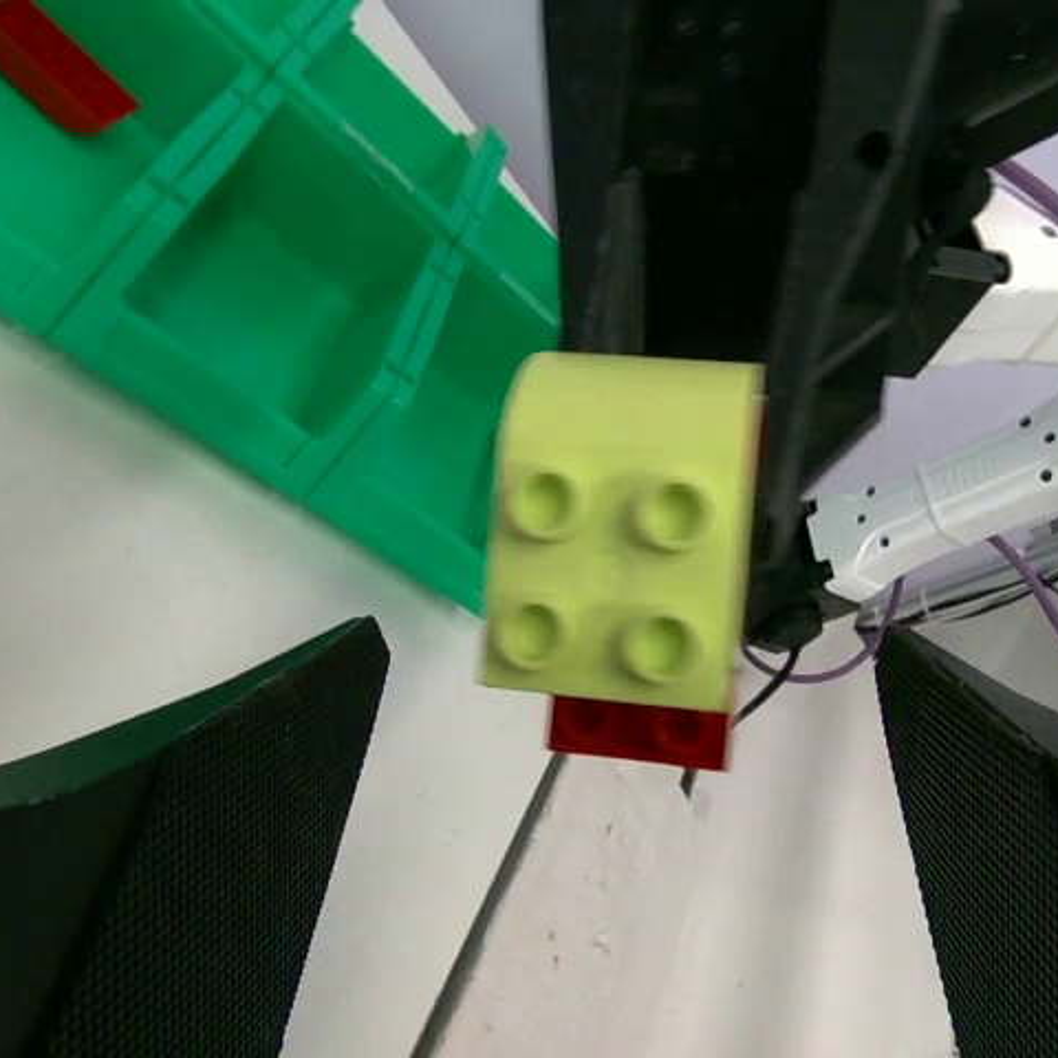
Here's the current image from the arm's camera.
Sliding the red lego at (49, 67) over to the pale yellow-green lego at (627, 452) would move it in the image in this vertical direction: down.
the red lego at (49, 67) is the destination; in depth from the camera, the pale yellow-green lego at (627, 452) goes farther
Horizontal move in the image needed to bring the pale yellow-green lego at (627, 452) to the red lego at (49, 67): left.
